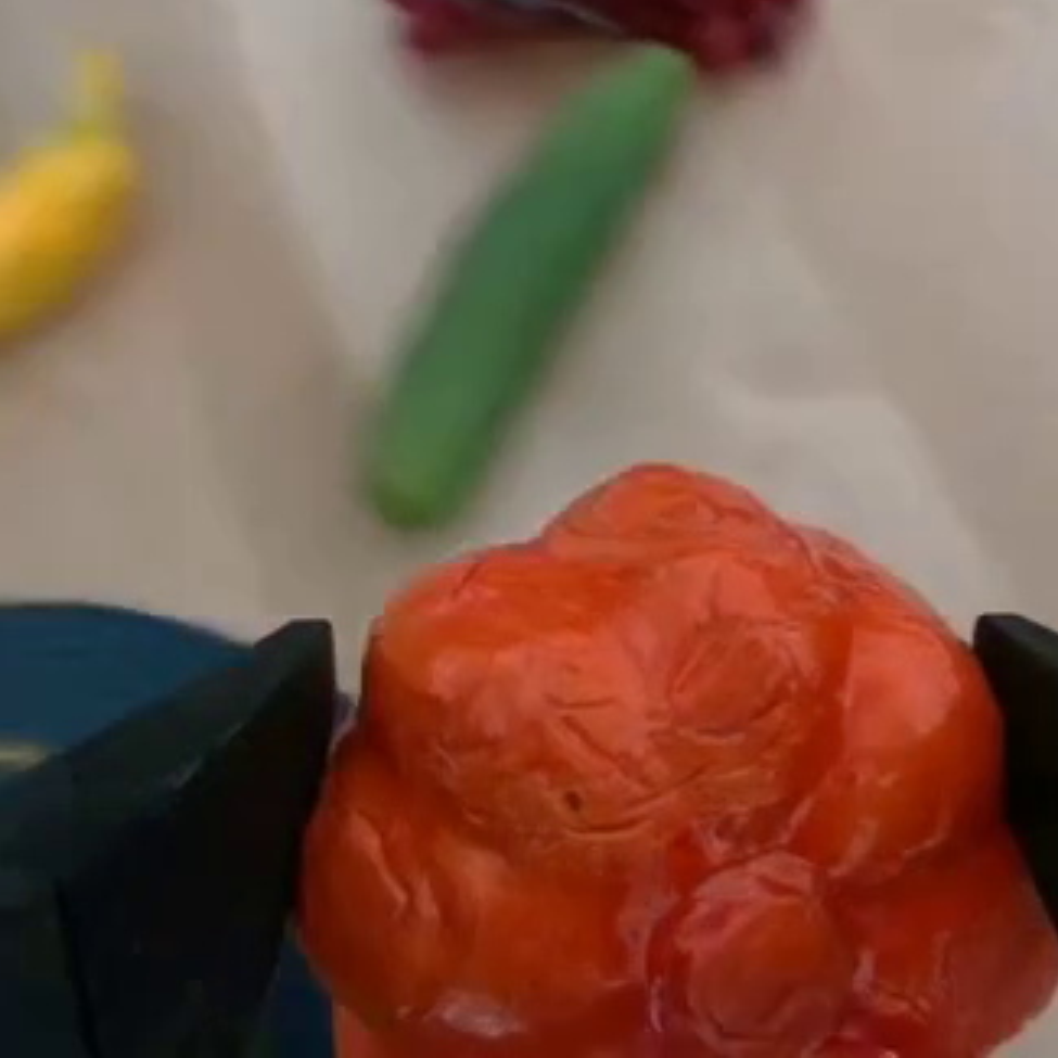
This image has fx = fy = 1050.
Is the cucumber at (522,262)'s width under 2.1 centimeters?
No.
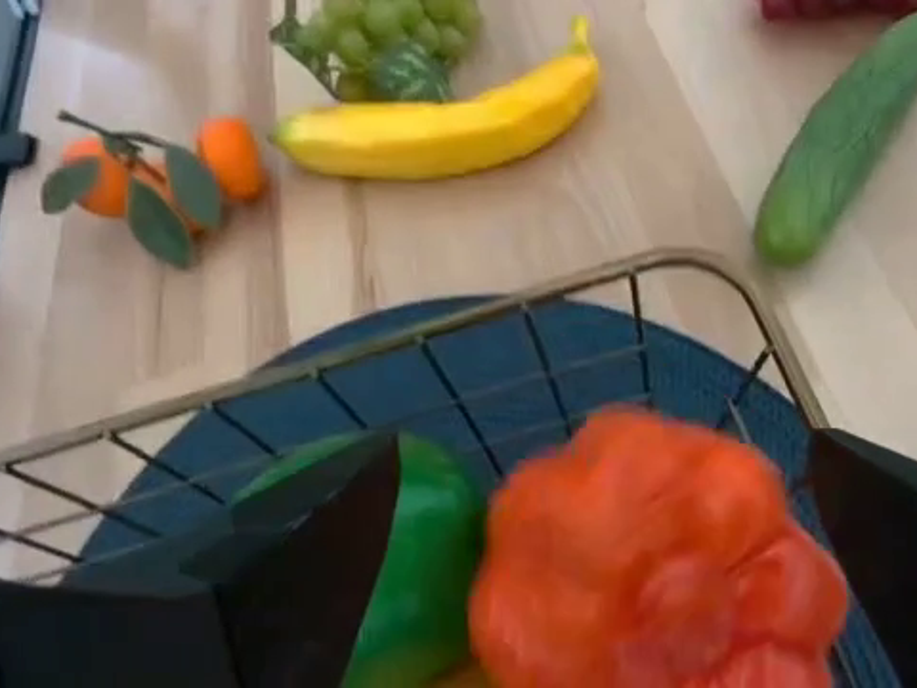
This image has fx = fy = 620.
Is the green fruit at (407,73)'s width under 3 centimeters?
No.
